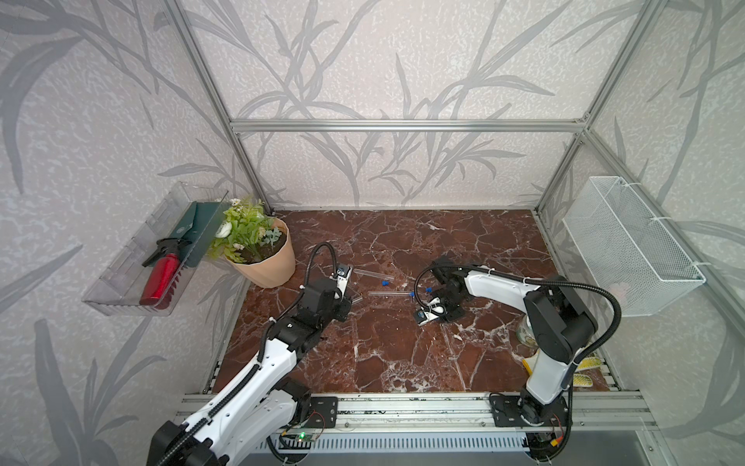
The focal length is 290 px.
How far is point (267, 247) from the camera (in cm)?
95.8
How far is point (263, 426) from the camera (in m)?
0.544
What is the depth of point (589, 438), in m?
0.709
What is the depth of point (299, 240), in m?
1.130
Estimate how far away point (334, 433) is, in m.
0.727
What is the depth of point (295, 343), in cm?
54.6
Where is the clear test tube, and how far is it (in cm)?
(378, 293), 97.2 cm
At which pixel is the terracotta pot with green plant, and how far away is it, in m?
(259, 247), 0.953 m
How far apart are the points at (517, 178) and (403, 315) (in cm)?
71.8
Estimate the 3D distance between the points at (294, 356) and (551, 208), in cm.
113.7
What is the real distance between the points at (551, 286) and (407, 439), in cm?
52.2
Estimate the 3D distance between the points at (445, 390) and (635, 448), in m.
0.479
